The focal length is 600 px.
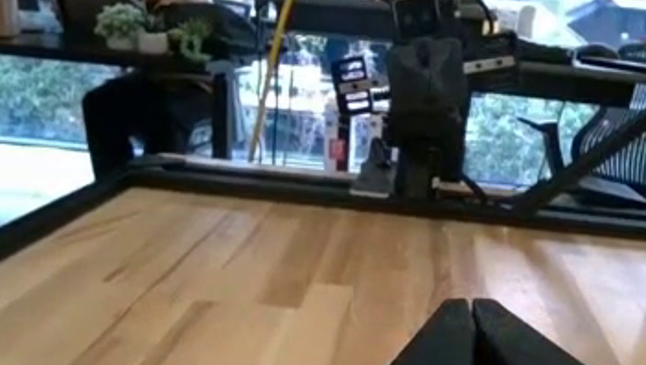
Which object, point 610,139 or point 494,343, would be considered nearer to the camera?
point 494,343

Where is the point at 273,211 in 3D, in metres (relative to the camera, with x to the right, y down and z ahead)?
(-0.056, 0.035, 0.721)

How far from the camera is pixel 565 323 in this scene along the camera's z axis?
0.469 metres

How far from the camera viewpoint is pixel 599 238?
2.171 ft

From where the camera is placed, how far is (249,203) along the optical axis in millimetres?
742

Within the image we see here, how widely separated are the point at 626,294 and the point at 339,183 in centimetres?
38.7

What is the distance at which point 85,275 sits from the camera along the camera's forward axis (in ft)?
1.804

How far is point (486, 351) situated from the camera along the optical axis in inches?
3.23

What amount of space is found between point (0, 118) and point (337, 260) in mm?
3682

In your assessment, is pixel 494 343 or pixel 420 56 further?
pixel 420 56

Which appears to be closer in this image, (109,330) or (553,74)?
(109,330)

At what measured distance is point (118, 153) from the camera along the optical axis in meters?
2.674

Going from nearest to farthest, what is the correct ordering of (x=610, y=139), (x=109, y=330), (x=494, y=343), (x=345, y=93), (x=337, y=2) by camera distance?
(x=494, y=343) → (x=109, y=330) → (x=345, y=93) → (x=610, y=139) → (x=337, y=2)

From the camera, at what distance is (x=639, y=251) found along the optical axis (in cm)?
62.5

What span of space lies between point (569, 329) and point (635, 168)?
1.343 ft

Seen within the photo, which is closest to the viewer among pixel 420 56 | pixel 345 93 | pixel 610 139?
pixel 420 56

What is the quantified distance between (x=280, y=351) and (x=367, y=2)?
0.968 m

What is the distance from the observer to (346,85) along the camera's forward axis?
604mm

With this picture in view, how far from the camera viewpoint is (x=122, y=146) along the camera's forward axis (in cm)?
266.9

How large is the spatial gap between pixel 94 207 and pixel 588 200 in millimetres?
608

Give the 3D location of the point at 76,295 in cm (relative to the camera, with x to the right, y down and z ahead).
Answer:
(-19.7, 9.3, 51.2)

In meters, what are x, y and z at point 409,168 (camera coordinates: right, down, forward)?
(0.110, -0.017, 0.747)

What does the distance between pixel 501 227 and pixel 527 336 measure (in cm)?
63.3
